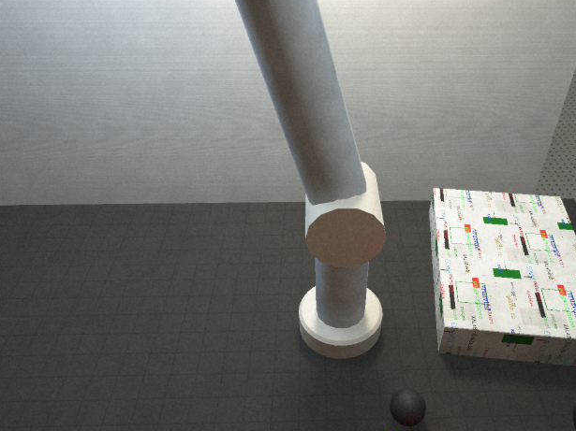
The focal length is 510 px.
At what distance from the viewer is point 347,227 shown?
19.76 inches

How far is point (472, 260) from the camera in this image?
677 mm

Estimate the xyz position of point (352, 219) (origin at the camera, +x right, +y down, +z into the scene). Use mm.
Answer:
(64, 4, 495)

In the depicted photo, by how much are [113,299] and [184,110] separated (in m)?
0.387

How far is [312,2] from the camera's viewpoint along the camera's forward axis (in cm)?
39.5

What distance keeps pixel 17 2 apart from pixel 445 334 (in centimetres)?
82.2

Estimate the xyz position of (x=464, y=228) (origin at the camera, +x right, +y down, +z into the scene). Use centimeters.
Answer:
(25.9, 1.9, 72.8)

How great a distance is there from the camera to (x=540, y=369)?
0.602 meters

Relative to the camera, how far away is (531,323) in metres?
0.590

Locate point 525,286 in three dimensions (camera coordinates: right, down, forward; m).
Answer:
(0.309, 0.093, 0.636)

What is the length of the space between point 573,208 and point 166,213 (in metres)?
0.694

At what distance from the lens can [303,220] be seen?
2.765 feet

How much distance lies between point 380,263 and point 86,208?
50.7cm

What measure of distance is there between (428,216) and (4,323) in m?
0.640

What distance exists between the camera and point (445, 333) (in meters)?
0.602

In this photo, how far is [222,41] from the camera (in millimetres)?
866

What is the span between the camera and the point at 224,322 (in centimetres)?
68.8
